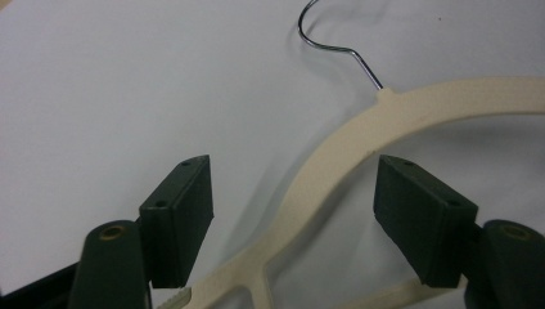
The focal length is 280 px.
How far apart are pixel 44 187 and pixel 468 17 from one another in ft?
0.83

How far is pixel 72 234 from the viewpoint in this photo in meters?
0.14

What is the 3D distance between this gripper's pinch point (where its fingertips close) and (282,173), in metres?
0.02

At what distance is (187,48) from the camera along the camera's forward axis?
0.18 m

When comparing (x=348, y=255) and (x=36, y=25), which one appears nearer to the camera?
(x=348, y=255)

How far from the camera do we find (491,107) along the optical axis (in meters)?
0.09

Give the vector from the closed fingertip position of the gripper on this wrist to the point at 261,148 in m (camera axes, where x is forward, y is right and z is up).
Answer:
(0.027, -0.015, 0.010)

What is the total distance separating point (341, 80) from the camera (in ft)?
0.49

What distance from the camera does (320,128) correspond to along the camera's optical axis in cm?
14.0

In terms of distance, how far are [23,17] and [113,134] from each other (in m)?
0.16

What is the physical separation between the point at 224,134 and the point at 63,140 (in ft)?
0.32

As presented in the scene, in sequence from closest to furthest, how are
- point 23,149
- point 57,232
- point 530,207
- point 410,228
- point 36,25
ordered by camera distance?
1. point 410,228
2. point 530,207
3. point 57,232
4. point 23,149
5. point 36,25

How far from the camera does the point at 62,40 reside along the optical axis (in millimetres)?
202

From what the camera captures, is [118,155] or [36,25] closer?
[118,155]

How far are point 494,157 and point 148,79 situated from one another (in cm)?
18.8

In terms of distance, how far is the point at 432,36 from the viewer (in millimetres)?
153

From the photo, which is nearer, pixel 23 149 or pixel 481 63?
pixel 481 63

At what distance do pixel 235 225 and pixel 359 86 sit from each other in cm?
9.4

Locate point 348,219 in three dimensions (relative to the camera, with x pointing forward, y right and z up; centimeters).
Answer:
(12.0, 3.3, -2.8)

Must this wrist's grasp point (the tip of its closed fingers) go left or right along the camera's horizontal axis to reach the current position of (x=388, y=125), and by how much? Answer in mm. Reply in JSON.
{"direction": "right", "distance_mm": 30}

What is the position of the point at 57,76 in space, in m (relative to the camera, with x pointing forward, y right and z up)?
(0.187, -0.146, 0.053)

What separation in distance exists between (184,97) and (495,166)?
6.24 inches

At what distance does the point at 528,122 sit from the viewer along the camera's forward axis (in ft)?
0.41

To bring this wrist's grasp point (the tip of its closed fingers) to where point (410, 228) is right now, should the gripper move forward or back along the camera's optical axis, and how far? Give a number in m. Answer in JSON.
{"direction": "back", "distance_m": 0.035}

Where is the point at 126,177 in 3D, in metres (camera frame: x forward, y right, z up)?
(0.146, -0.077, -0.012)

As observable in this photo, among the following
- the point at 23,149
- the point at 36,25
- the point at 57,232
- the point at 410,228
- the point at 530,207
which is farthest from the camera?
the point at 36,25

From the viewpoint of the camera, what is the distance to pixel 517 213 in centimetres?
11.1
